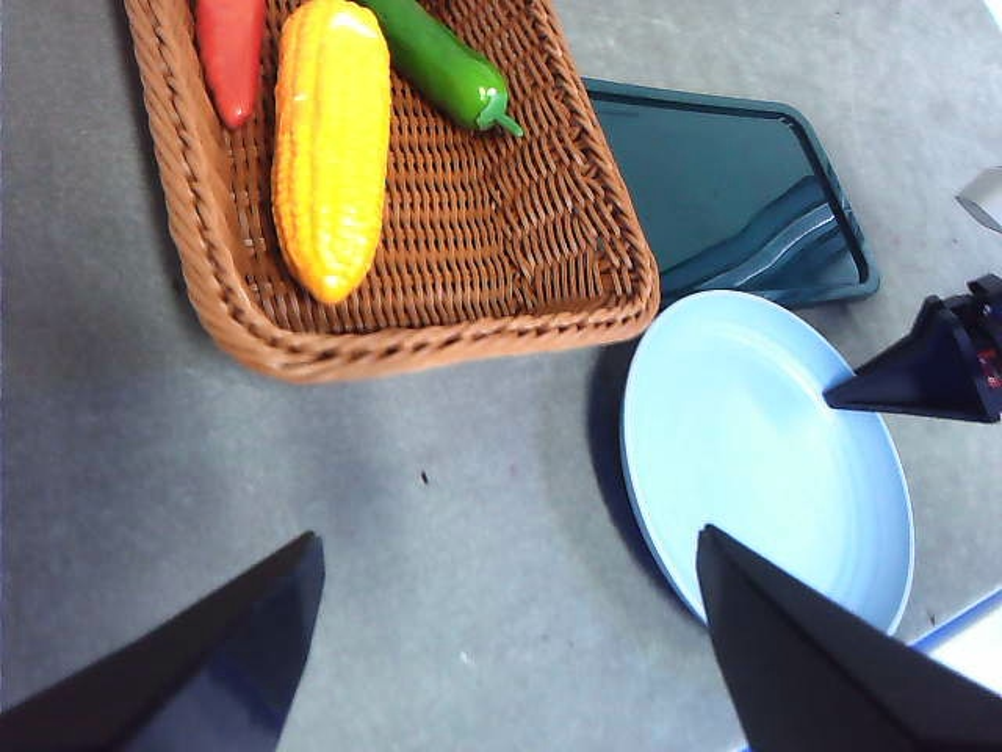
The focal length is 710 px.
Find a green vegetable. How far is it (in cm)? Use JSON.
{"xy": [442, 65], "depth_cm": 34.3}
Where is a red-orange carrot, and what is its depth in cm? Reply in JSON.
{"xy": [229, 54], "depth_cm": 29.4}
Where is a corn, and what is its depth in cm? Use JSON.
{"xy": [331, 144], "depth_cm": 27.6}
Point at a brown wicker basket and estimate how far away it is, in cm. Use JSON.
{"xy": [472, 336], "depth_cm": 26.3}
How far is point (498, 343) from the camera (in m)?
0.270
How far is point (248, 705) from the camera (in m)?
0.095
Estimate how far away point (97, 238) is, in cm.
27.9
